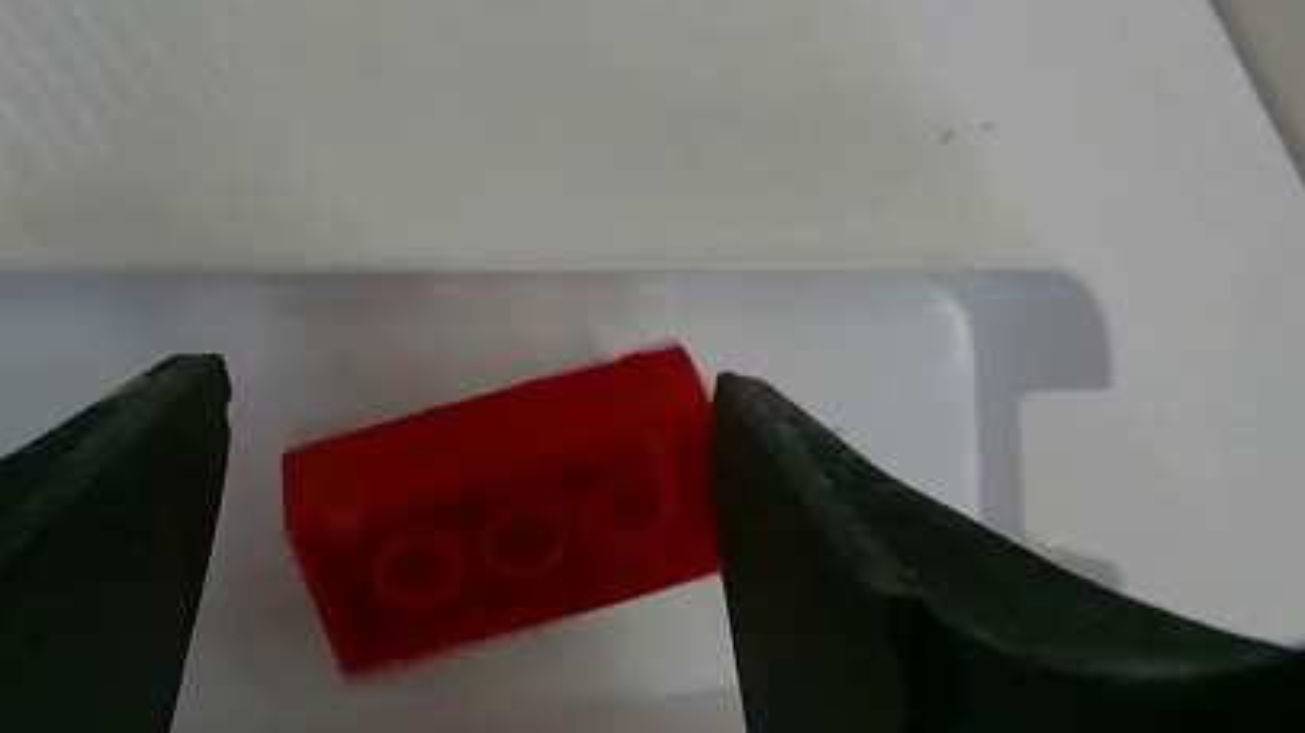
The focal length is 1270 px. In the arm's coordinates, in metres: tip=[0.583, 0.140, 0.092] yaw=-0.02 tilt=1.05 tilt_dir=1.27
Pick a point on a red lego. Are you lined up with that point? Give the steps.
Red lego: pixel (535, 503)
Spot straight below the gripper: (303, 397)
Offset right in the picture ≈ 0.020 m
Offset up in the picture ≈ -0.015 m
Picture right, in the arm's axes = (cos(yaw), sin(yaw)) = (cos(-0.02), sin(-0.02)) = (1.000, -0.020)
Picture up, in the arm's axes = (-sin(yaw), cos(yaw)) = (0.020, 1.000)
Move = offset right · picture right + offset up · picture up = 0.020 · (1.000, -0.020) + (-0.015) · (0.020, 1.000) = (0.020, -0.015) m
New position = tip + move = (0.583, 0.140) + (0.020, -0.015) = (0.603, 0.125) m
Distance to move = √(0.020² + (-0.015)²) = 0.025 m
Lined up (within 0.02 m)? 0.025 ≥ 0.02, so no
